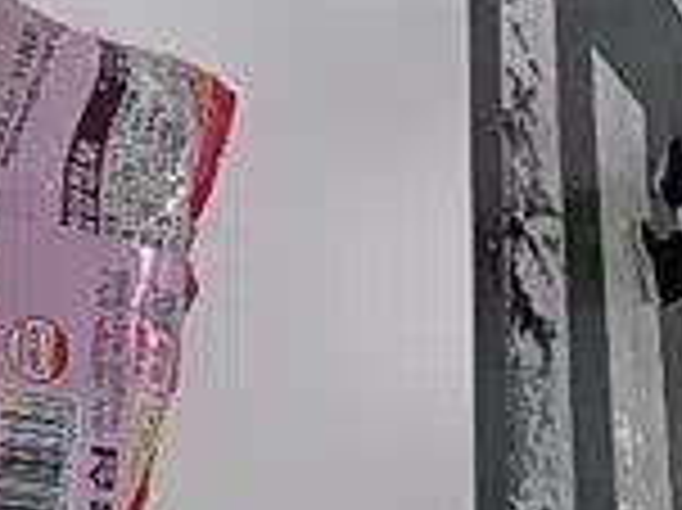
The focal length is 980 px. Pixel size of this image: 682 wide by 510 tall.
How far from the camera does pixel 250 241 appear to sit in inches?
14.43

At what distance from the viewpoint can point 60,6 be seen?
30.6cm

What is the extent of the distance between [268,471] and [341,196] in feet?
0.415

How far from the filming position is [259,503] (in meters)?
0.348

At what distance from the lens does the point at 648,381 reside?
3.266 metres

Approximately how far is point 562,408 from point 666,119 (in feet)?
6.110

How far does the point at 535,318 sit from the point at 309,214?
2.226 m

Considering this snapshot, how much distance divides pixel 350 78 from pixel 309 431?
0.535 ft

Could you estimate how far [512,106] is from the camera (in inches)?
103.75

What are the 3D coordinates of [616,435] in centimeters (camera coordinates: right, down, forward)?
(79.6, 52.3, 293.8)

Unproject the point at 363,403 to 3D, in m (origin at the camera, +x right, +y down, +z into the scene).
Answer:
(0.009, 0.062, 0.415)

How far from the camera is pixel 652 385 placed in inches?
130.84

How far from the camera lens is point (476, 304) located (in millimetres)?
2263

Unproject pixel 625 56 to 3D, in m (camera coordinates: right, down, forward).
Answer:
(1.050, -0.743, 3.671)

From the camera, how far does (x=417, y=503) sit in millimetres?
438

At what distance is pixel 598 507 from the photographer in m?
2.732
